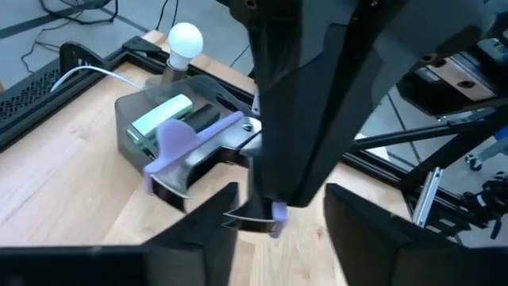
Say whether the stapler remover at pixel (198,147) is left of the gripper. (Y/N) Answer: Y
